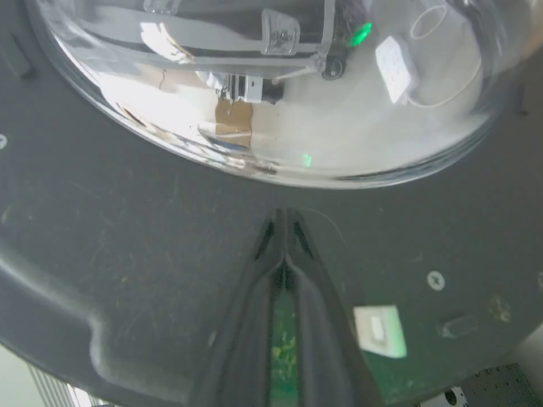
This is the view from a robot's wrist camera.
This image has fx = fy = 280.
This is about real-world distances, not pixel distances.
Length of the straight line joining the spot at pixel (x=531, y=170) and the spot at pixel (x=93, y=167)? 9.5 inches
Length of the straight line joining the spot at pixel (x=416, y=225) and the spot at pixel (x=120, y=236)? 5.4 inches
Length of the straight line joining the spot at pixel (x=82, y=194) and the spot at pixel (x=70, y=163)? 0.7 inches
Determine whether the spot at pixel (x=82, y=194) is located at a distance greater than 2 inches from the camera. yes
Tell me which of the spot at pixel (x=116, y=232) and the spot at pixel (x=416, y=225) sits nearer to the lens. the spot at pixel (x=116, y=232)
